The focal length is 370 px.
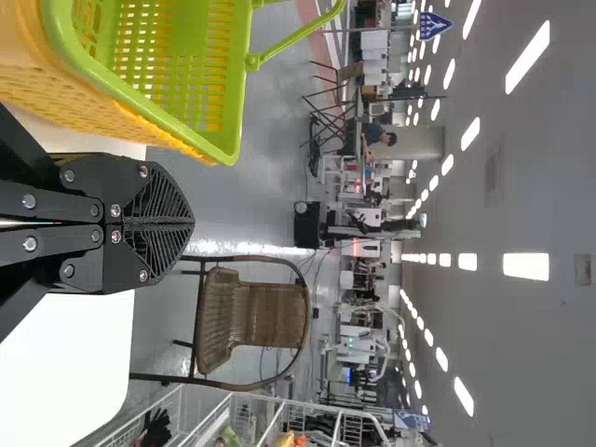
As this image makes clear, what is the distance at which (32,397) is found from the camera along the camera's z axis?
0.416 meters

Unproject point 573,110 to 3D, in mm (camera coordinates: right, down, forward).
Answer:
(2435, -1001, 3266)

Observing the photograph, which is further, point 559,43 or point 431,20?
point 431,20

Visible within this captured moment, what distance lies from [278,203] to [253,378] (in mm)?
1743

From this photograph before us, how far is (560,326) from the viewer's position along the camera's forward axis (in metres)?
3.347

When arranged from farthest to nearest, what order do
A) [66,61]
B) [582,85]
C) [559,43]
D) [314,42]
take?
[314,42], [559,43], [582,85], [66,61]

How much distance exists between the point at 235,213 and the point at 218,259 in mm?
1265

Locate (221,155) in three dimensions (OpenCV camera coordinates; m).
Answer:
(-0.086, -0.070, 0.389)

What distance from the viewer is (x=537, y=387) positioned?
3.742m

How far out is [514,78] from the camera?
4550 mm

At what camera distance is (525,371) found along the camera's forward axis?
4.020 meters

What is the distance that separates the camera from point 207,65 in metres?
0.441

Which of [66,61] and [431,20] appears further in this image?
[431,20]

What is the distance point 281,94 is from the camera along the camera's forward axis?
3.907 metres

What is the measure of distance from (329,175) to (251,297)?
17.606 ft

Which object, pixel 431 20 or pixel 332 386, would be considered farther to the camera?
pixel 332 386

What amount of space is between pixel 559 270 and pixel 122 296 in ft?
12.879

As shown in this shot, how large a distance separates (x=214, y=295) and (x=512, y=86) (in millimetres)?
4790

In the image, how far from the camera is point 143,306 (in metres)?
1.727

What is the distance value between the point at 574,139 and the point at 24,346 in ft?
13.198

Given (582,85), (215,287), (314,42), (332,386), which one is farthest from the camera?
(332,386)

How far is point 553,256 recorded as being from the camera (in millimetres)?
3513

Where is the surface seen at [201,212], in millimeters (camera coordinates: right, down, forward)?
(-614, -52, 2247)
